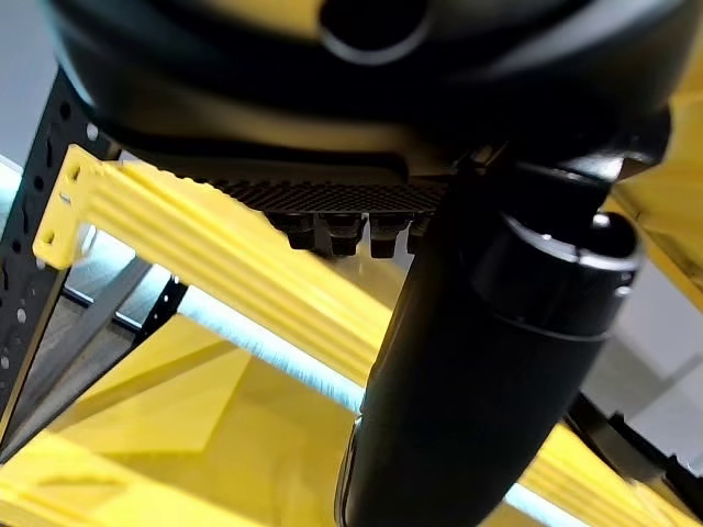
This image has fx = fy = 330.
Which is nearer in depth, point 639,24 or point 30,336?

Point 639,24

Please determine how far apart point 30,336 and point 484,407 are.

16.6 in

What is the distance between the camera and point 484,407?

2.6 in

